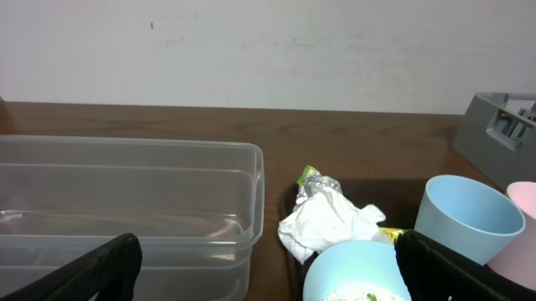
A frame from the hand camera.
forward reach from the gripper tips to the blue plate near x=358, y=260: 0.104 m
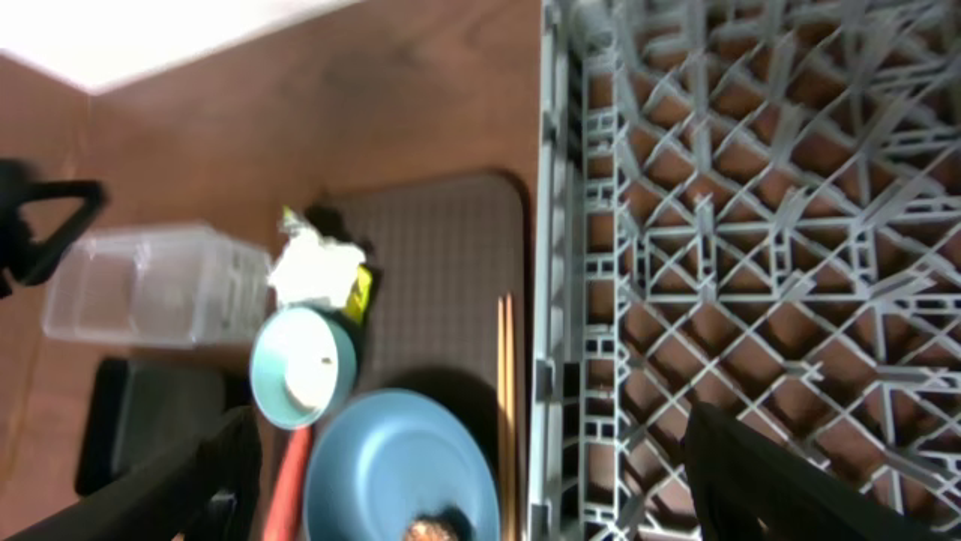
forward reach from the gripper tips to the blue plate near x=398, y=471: 0.279 m
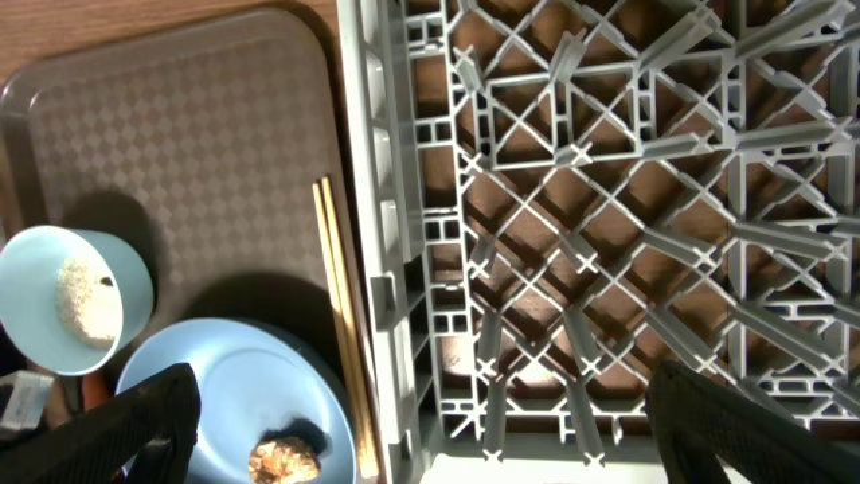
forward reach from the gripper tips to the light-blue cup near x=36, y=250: 0.238 m
